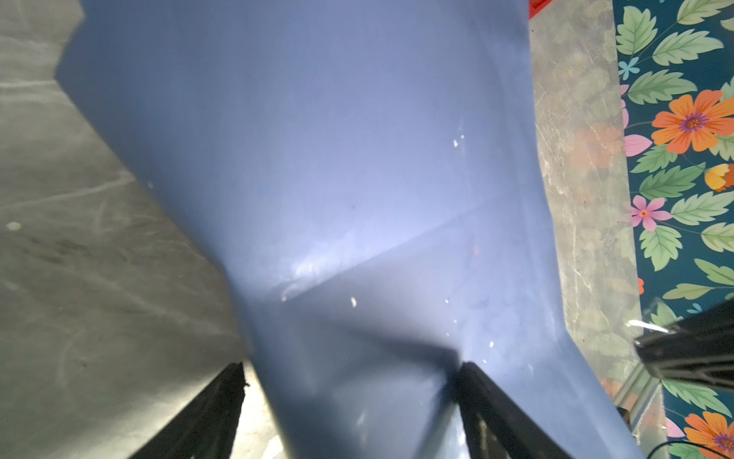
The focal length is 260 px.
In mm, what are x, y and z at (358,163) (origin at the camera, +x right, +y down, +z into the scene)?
(1, -15, 61)

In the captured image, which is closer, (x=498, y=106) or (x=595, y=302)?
(x=498, y=106)

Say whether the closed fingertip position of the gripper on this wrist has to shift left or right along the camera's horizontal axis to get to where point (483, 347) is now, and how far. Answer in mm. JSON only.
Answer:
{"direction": "right", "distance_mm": 51}

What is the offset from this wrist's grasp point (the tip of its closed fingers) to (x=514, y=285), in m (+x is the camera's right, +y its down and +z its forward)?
(0.064, -0.031, 0.006)

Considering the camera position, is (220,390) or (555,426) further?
(555,426)

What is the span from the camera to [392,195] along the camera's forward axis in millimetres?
66

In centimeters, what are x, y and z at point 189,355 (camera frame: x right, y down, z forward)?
(-7.3, 5.1, 11.4)

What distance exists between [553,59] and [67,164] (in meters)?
0.425

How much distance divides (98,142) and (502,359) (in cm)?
18.1

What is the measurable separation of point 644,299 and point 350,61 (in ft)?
2.299

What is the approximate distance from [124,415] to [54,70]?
12.8 cm

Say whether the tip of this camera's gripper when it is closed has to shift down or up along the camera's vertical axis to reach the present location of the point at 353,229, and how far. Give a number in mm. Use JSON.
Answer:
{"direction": "up", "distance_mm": 52}

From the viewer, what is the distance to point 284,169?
0.061m

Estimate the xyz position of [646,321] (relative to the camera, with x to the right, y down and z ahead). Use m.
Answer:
(0.553, 0.156, 0.480)

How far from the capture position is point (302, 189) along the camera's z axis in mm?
63

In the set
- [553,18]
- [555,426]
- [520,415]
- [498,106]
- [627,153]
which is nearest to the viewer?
[520,415]

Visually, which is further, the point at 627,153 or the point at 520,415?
the point at 627,153

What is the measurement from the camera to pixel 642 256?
475mm

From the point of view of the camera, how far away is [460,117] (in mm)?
79

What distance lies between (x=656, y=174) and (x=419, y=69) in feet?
2.137

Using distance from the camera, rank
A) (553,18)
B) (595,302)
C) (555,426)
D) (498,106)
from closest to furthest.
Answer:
(498,106), (555,426), (553,18), (595,302)

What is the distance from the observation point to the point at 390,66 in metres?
0.067

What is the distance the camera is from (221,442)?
0.082m

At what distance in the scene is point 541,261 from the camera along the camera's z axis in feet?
0.364

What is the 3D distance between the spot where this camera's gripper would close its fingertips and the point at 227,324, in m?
0.066

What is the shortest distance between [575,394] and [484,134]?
124 millimetres

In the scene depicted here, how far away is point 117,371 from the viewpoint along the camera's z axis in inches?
4.04
